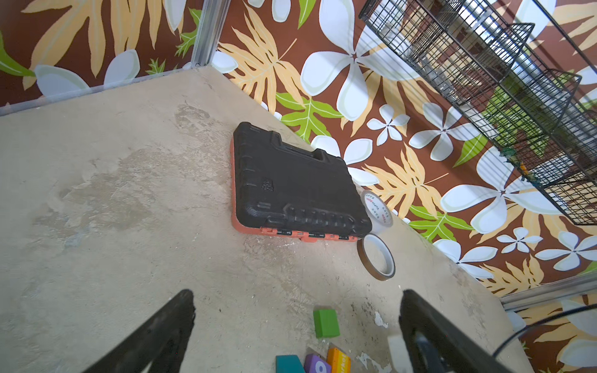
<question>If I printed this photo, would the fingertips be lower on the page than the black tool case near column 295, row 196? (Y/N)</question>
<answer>Y</answer>
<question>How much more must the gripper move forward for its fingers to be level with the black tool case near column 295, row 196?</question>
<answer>228 mm</answer>
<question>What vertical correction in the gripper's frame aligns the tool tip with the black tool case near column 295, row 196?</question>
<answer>down 78 mm</answer>
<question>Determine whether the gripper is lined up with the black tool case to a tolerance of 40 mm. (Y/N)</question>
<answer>N</answer>
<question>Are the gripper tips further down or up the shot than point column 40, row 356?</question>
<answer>up</answer>
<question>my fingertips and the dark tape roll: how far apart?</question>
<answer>374 mm</answer>
